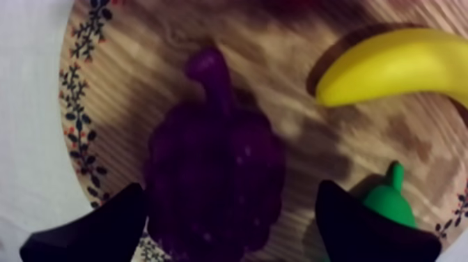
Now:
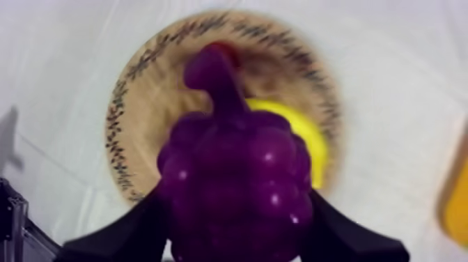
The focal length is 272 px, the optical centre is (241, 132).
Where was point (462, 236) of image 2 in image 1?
out of view
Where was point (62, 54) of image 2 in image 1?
out of view
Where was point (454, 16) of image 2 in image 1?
out of view
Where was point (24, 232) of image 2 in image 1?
out of view
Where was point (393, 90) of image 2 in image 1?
out of view
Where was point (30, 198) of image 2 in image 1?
out of view
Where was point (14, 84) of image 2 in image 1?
out of view
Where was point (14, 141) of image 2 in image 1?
out of view
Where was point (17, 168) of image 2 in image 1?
out of view
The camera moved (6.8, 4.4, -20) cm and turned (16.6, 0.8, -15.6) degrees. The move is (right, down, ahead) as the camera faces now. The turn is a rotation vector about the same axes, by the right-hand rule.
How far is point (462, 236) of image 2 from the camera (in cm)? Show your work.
Match in image 1: out of view, so can't triangulate
Depth by eye ≈ 28.7 cm
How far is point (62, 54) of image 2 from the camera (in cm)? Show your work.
Match in image 1: out of view, so can't triangulate
Depth by eye ≈ 35.4 cm
